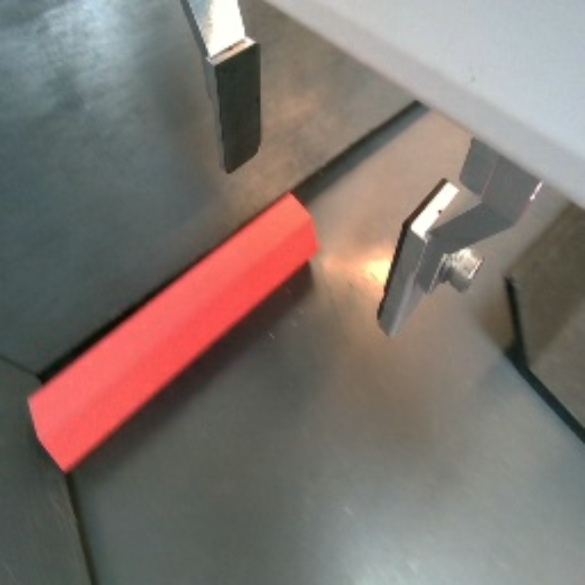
Prompt: Seen from the camera, which is farther off, pixel (x=126, y=339) or pixel (x=142, y=44)?
Response: Pixel (x=142, y=44)

Prompt: How far into the scene is pixel (x=225, y=465), counting from the camera?
Response: About 170 mm

Prompt: Distance between pixel (x=549, y=247) and pixel (x=181, y=151) please
Response: About 197 mm

Prompt: Say whether pixel (x=549, y=247) is located less than 400 mm from the camera that shot this. True or false?
Response: True

Prompt: Please tell me the depth of pixel (x=181, y=151) as seen from the camera.
Response: About 206 mm

Prompt: How far into the scene is pixel (x=163, y=131), counting from the camera?
Response: About 202 mm

Prompt: Camera-to-pixel (x=204, y=501) range?
Response: About 163 mm

Prompt: how far between pixel (x=225, y=465) and pixel (x=204, y=501)
Response: About 15 mm

